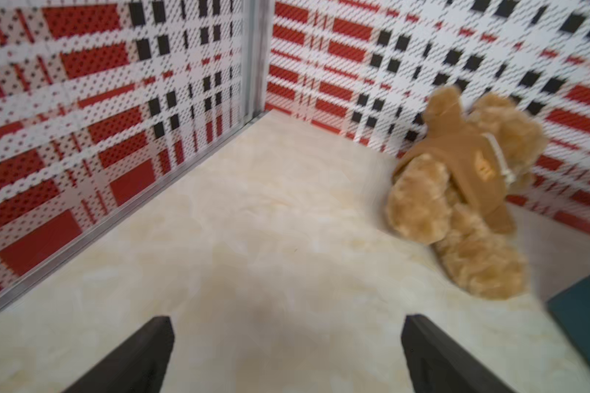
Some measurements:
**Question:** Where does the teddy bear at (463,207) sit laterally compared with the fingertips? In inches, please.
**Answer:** 8.6 in to the right, more or less.

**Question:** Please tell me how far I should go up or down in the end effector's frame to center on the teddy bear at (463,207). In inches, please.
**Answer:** Move the gripper 2.5 in down.

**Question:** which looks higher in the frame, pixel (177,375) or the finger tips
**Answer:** In the frame, the finger tips appear higher than pixel (177,375).

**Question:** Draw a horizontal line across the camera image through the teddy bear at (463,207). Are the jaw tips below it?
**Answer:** Yes.

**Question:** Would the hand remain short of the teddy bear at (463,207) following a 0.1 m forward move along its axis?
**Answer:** yes

